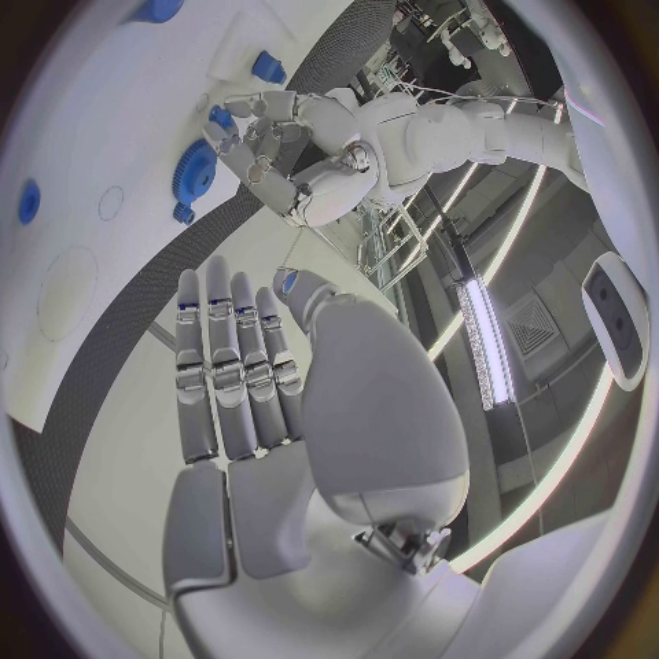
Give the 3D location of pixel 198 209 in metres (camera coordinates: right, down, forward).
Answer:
(-0.179, -0.136, 0.210)

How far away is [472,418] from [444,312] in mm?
1163

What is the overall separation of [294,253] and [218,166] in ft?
3.20

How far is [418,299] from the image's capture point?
8.431 ft

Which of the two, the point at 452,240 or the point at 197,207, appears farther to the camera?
the point at 452,240

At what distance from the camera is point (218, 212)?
28.6 centimetres

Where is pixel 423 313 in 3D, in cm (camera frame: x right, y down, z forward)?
(142.7, -16.2, 242.9)

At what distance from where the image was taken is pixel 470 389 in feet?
5.43

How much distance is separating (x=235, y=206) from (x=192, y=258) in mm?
137

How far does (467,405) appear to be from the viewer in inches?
65.37

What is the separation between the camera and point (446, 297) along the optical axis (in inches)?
86.34

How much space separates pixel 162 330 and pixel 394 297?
106.12 inches

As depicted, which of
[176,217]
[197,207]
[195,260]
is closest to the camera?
[176,217]

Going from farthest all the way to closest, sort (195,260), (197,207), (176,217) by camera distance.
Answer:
1. (195,260)
2. (197,207)
3. (176,217)

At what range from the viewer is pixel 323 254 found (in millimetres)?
1222

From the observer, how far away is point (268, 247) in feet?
3.56

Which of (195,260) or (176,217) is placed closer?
(176,217)

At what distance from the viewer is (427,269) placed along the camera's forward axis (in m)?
2.58

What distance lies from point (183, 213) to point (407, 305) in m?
2.83

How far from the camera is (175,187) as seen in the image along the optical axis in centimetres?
13.1

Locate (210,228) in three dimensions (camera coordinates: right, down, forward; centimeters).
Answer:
(-21.0, -14.9, 29.2)

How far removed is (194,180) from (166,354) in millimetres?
973
